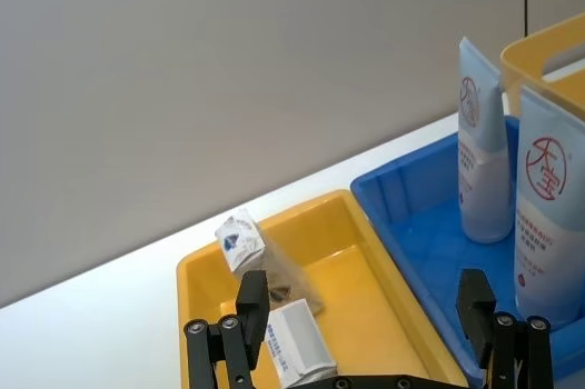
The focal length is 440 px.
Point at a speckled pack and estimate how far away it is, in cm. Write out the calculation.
Position in the image: (298, 346)
Opposite edges: (271, 353), (321, 336)
Apparent size = sqrt((321 - 271)**2 + (353 - 336)**2) = 53 px
Physical size ~ 3.4 cm
Distance from the camera = focal length * physical size / apparent size = 440 * 3.4 / 53 = 28.2 cm
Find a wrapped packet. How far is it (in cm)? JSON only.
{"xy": [243, 241], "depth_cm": 36.2}
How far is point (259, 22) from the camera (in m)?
0.47
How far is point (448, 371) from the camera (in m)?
0.28
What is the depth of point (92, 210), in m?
0.51
